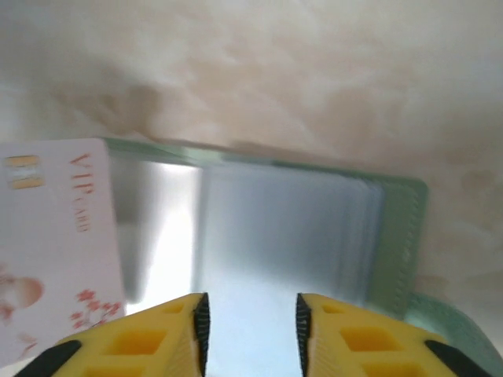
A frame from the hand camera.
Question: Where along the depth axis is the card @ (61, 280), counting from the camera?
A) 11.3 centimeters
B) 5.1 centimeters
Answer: A

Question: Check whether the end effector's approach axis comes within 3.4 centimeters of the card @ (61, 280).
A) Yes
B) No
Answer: B

